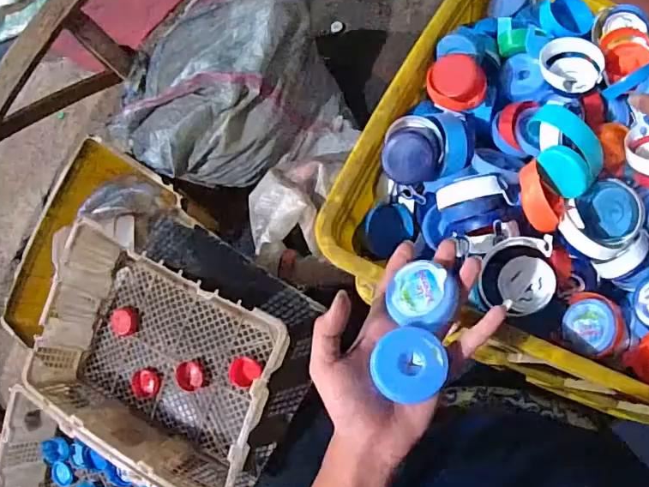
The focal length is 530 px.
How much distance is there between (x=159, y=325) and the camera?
1051mm

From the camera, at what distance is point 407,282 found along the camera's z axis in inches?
16.38

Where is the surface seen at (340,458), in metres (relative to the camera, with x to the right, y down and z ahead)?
(0.005, 0.165, 0.385)

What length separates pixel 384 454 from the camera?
1.233 feet

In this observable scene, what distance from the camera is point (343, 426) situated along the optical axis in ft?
1.25

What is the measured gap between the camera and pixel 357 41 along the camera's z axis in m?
2.15

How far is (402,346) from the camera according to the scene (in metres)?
0.39

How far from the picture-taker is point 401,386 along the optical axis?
38.1cm

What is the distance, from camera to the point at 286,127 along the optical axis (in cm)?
133.5

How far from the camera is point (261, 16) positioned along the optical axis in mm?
1249

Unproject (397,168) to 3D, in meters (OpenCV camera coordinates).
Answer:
(0.070, -0.073, 0.509)
